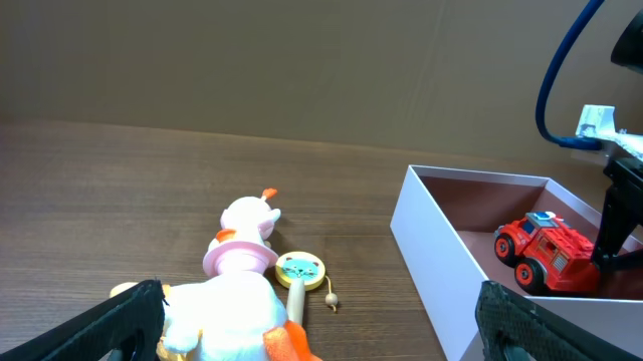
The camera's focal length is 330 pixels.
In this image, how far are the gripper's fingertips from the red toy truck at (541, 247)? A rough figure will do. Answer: Estimated at 0.34 m.
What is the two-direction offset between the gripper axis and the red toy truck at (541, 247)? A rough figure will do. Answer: It's 0.23 m right and 0.14 m down.
